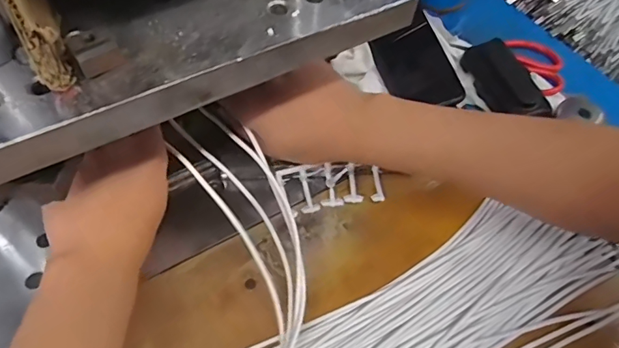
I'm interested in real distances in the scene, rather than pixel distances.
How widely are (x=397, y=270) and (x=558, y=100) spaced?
0.878 ft

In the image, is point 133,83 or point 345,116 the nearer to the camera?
point 133,83

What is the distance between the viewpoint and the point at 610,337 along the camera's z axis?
347mm

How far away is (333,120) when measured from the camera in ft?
1.189

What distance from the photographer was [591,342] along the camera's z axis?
0.344 meters

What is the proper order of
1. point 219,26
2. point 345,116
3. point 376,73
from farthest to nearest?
point 376,73, point 345,116, point 219,26

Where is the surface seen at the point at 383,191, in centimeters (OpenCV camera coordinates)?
(6.4, 1.5, 39.8)

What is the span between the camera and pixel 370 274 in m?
0.363

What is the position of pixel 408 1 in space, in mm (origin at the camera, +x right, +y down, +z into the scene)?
(62, -108, 288)

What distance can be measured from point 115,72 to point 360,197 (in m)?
0.225

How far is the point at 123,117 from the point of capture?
0.770 ft

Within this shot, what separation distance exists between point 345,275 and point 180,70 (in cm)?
20.3

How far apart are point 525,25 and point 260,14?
0.400m

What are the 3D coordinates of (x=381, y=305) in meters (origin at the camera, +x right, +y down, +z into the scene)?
(0.054, 0.099, 0.347)

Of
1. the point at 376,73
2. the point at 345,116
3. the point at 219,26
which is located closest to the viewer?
the point at 219,26

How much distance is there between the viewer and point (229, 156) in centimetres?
39.5

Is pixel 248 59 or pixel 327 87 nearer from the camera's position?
pixel 248 59

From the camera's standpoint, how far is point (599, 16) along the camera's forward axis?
537mm

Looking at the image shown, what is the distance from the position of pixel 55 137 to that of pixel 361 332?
0.236 meters

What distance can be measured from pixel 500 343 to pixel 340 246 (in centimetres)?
13.6

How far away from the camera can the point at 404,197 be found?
391 mm

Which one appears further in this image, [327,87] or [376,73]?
[376,73]

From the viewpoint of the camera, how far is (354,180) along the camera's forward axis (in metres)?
0.404
